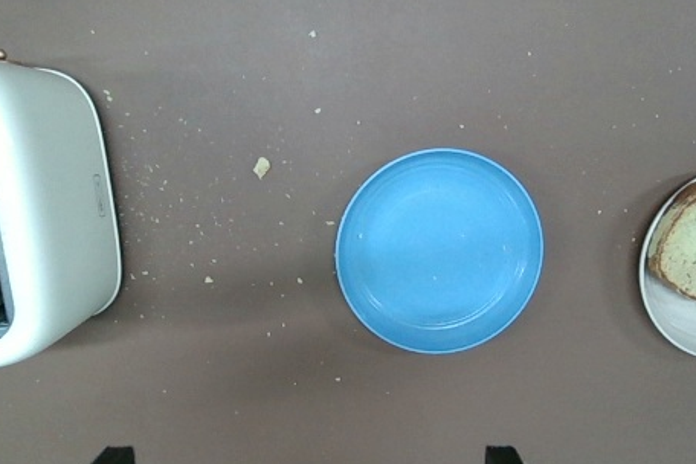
Prompt: quick depth q: does the white toaster at pixel (0, 138) need to go farther from the cam or closer to the cam to get to the blue plate at pixel (438, 251)?
Response: farther

Prompt: I'm trying to figure out the layout here. Is the blue plate at pixel (438, 251) on the left or the right of the white toaster at pixel (0, 138) in the photo?
Response: right

Prompt: On the screen, to get to the white toaster at pixel (0, 138), which vertical direction does the blue plate at pixel (438, 251) need to take?
Response: up

